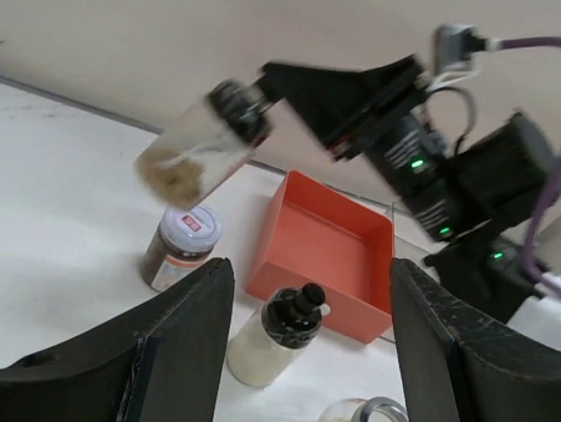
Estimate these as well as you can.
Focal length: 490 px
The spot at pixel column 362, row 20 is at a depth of 641 mm.
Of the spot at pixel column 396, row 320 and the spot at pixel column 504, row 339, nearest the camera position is the spot at pixel column 504, row 339.
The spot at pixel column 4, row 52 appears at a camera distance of 642 mm.
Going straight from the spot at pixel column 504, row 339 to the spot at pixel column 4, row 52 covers 714 mm.
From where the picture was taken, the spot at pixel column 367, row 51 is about 673 mm away.
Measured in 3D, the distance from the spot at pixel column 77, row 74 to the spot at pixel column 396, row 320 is 650 mm.
